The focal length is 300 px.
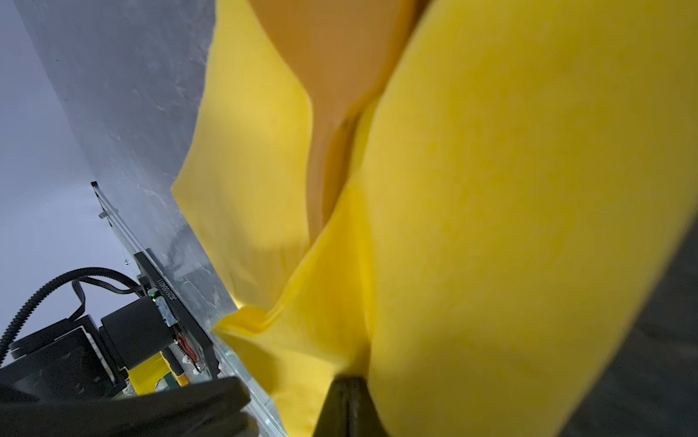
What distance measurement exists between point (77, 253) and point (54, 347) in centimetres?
39.0

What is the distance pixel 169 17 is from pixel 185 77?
0.017 meters

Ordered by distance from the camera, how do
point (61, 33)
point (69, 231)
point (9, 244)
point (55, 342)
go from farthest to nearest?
point (69, 231)
point (9, 244)
point (55, 342)
point (61, 33)

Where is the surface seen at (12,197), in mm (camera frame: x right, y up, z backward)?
(-517, 30, -450)

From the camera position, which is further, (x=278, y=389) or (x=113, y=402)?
(x=278, y=389)

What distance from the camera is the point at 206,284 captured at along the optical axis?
0.677 feet

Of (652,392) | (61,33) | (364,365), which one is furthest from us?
(61,33)

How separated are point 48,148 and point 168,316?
35.0 centimetres

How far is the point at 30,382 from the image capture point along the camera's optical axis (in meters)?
0.246

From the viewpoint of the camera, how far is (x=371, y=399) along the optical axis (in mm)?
81

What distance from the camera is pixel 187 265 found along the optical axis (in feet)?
0.735

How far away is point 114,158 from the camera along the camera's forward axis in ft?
0.890

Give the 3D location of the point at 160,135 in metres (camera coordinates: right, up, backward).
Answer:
(-0.096, 0.039, -0.151)

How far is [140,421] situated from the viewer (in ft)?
0.271

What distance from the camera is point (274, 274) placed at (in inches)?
4.02

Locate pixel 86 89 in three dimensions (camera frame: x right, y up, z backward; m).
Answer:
(-0.215, 0.098, -0.242)

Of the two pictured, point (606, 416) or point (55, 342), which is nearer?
point (606, 416)

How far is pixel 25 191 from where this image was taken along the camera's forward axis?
1.499 ft

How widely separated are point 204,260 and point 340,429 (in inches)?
5.77

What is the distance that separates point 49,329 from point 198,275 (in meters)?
0.187

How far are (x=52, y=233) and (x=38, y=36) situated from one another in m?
0.337

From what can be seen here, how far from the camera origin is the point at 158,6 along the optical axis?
0.333 ft

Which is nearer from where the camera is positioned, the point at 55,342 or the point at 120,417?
the point at 120,417
